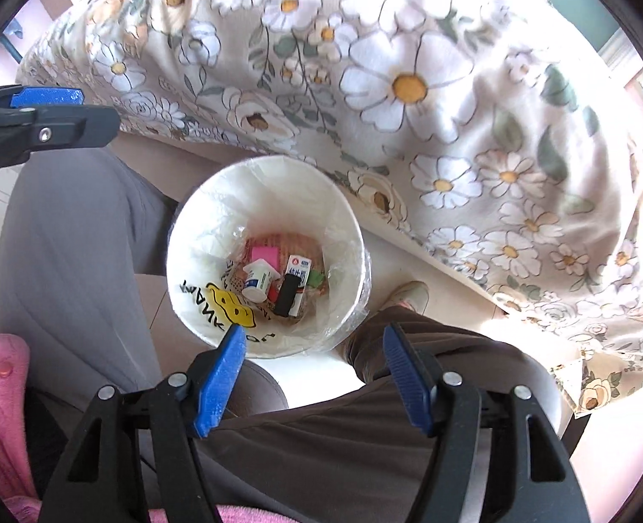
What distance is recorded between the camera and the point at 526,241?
7.30 inches

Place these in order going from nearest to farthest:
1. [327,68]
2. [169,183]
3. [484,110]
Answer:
[484,110]
[327,68]
[169,183]

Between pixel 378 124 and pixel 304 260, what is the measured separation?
396 mm

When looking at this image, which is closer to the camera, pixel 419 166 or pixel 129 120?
pixel 419 166

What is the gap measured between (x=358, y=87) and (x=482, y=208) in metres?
0.139

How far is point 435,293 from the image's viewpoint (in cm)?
57.8

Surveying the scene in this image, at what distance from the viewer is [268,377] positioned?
1.681 feet

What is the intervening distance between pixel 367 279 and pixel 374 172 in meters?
0.119

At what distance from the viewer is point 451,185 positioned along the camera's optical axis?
17.5 cm

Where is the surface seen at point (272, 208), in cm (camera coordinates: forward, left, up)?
(43.3, 8.2, 9.1)

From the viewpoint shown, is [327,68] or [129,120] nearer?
[327,68]

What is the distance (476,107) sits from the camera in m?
0.111

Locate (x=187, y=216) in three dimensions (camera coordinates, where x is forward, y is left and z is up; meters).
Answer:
(0.304, 0.174, 0.060)

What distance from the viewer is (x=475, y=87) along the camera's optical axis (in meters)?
0.102

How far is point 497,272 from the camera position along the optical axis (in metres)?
0.260

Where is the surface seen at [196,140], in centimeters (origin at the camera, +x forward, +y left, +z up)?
(33.3, 18.9, 18.5)

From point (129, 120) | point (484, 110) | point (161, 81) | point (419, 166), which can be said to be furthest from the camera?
point (129, 120)

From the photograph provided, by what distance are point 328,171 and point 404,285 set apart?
1.177 ft

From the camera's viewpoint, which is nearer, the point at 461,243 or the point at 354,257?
the point at 461,243

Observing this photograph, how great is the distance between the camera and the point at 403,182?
0.212 meters

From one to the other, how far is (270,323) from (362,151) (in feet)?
1.163

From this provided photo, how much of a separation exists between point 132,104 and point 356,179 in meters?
0.323

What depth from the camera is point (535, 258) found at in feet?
0.628
